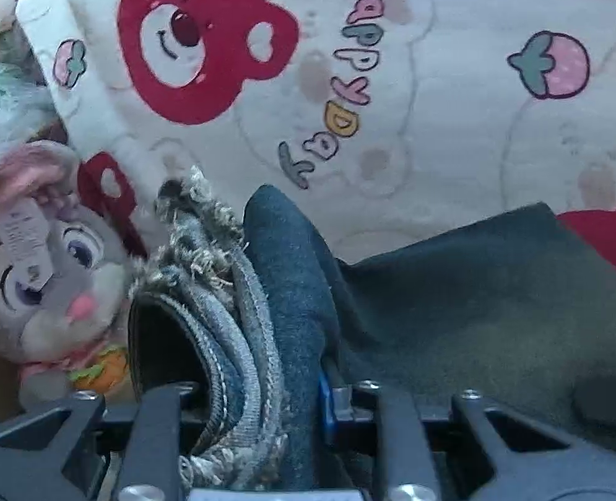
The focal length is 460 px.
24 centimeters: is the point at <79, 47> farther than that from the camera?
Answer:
yes
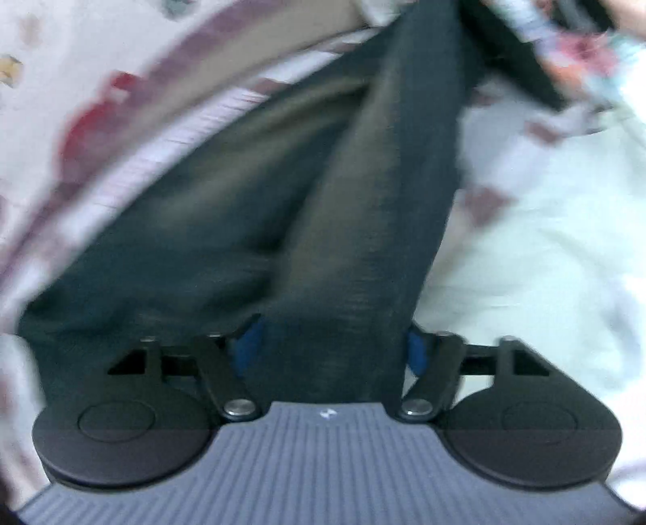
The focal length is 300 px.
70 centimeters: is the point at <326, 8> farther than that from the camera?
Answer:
no
